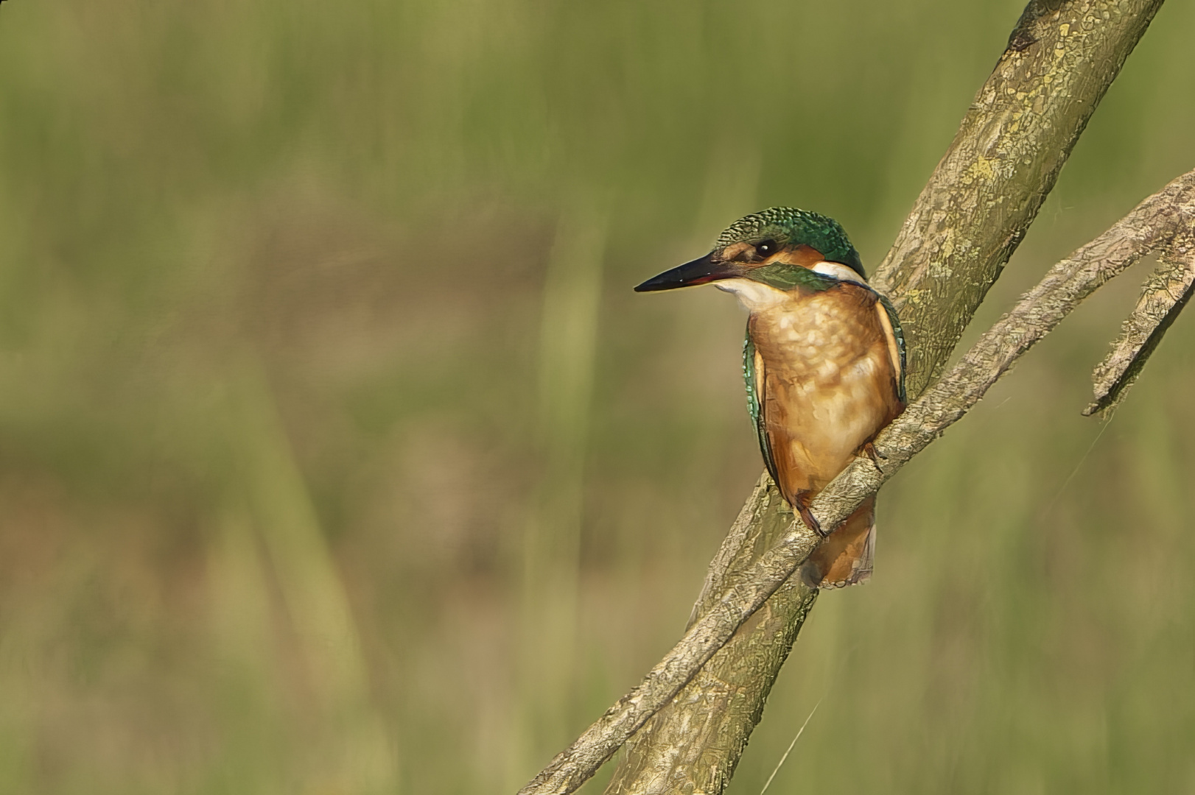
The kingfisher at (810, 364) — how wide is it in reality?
roughly 2.0 inches
